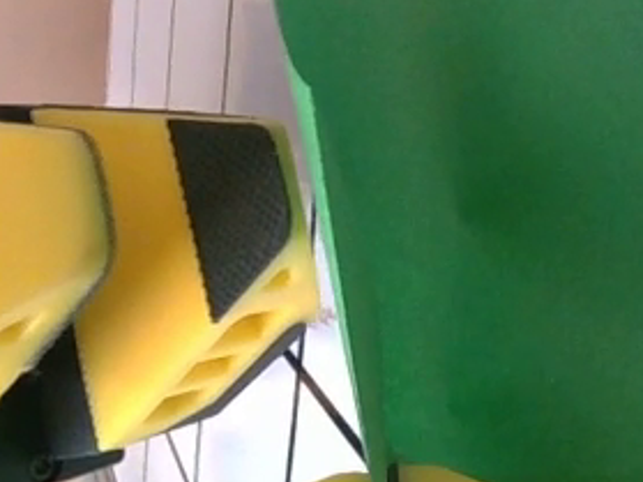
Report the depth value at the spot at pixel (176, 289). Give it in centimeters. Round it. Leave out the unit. 13
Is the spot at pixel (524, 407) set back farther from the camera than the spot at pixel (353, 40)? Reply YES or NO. NO.
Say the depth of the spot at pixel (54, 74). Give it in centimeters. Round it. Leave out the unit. 62
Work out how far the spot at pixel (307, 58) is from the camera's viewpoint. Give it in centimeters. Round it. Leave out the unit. 17
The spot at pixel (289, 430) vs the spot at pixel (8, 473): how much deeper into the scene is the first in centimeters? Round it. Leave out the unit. 10
